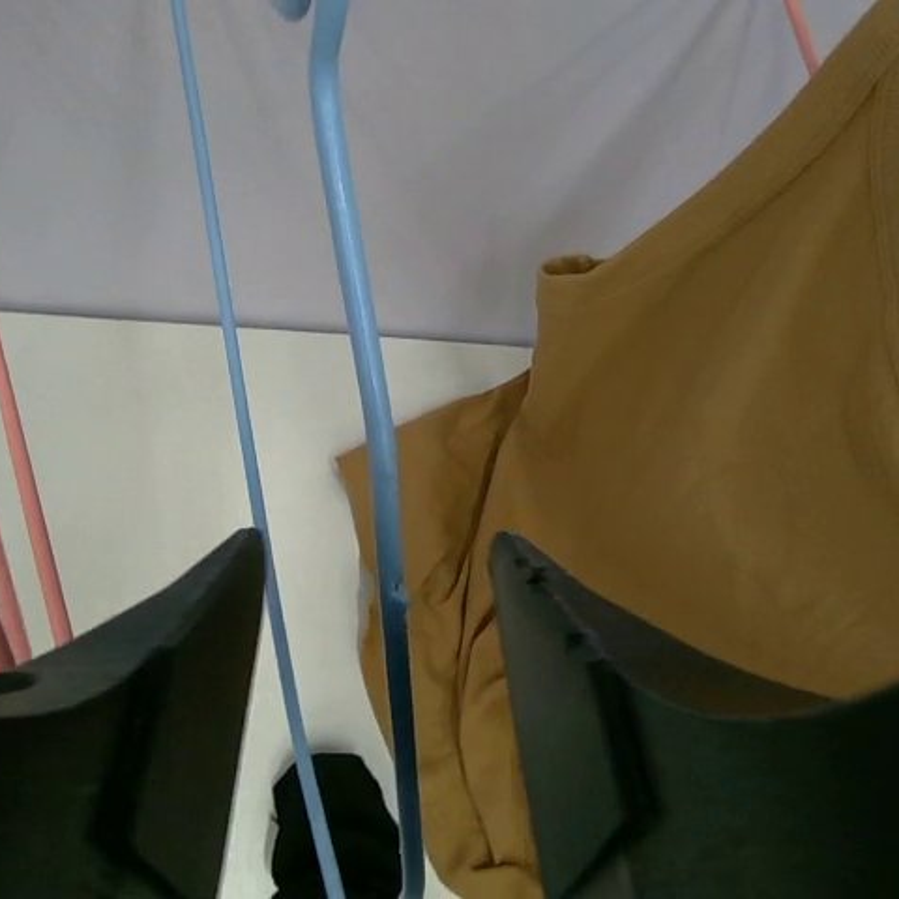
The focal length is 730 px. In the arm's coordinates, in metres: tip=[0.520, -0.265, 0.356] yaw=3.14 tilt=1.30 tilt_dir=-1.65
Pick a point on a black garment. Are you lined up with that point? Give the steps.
Black garment: pixel (364, 832)
Spot straight below the gripper: (250, 709)
Gap right in the picture ≈ 0.069 m
Gap up in the picture ≈ -0.067 m
Picture right, in the arm's axes = (cos(yaw), sin(yaw)) = (cos(3.14), sin(3.14)) = (-1.000, 0.002)
Picture up, in the arm's axes = (-sin(yaw), cos(yaw)) = (-0.002, -1.000)
Move = gap right × picture right + gap up × picture up = 0.069 × (-1.000, 0.002) + (-0.067) × (-0.002, -1.000) = (-0.069, 0.067) m
Target = tip + move = (0.520, -0.265) + (-0.069, 0.067) = (0.451, -0.198) m
Distance to move = √((-0.069)² + 0.067²) = 0.096 m
Lined up (within 0.02 m)? 0.096 ≥ 0.02, so no
